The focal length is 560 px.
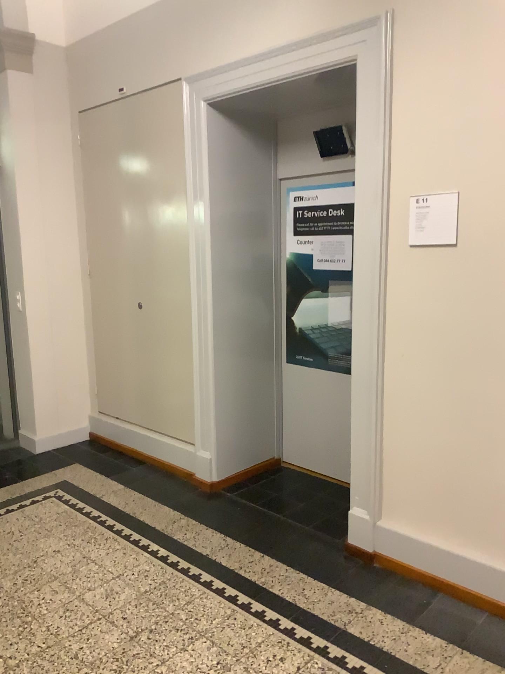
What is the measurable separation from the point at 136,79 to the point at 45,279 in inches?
62.6

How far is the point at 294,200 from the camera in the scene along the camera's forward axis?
3645 millimetres

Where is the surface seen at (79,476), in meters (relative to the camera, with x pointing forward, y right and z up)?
(3.76, -1.16, -0.99)

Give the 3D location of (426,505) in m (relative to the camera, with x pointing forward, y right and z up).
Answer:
(2.56, 0.80, -0.80)

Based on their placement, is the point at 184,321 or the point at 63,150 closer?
the point at 184,321

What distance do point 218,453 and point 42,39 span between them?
3.16 meters

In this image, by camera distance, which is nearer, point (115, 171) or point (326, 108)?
point (326, 108)

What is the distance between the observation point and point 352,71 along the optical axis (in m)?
2.78

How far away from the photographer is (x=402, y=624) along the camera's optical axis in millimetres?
2270

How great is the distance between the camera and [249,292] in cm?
366

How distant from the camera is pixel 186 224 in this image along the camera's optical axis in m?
3.43

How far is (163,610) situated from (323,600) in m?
0.69

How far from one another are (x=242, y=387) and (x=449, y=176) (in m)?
1.94

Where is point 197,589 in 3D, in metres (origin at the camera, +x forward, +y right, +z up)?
(2.52, -0.24, -1.17)

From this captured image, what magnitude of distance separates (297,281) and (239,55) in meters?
1.42

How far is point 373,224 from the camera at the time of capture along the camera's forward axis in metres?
2.51

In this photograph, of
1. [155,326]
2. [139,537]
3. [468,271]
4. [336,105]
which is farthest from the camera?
[155,326]

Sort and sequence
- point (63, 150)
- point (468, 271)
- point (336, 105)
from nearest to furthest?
1. point (468, 271)
2. point (336, 105)
3. point (63, 150)

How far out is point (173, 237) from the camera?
11.7ft

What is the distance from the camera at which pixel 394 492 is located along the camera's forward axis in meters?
2.67

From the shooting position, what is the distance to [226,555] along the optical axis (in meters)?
2.79

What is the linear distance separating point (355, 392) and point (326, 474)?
1.23 meters
